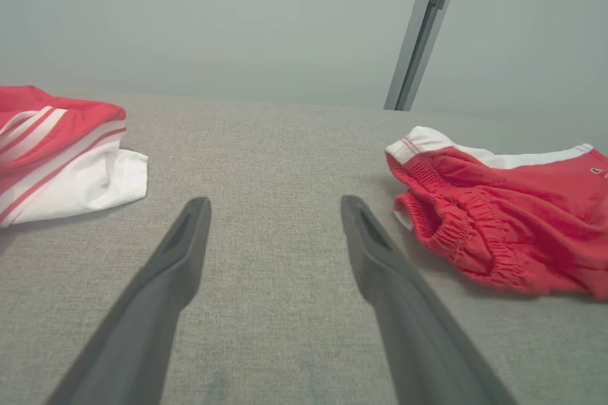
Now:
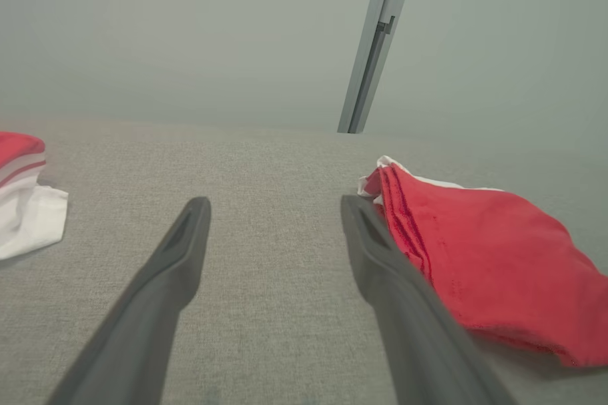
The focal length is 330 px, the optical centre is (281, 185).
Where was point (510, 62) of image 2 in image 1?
[572, 37]
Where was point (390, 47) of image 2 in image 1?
[442, 23]
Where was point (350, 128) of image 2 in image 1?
[398, 104]
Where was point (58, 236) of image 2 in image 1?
[142, 193]
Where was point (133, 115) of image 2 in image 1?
[184, 94]
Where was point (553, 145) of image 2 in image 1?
out of view
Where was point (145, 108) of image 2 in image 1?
[195, 87]
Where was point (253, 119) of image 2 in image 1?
[299, 98]
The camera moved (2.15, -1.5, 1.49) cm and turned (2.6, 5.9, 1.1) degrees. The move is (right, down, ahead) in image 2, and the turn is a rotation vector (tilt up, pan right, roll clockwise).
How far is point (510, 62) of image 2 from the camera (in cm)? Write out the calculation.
Same point in image 1: (572, 37)
Lens distortion: too large to triangulate
Depth by eye ≈ 73.4 cm
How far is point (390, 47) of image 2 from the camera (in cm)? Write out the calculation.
Same point in image 1: (442, 23)
Lens distortion: small
Corrected for the turn = (442, 23) rotated by (-2.6, -5.9, -1.1) degrees = (396, 45)
Disparity in x = 396 - 390 = 6 px, too small to triangulate
Depth by eye ≈ 69.0 cm
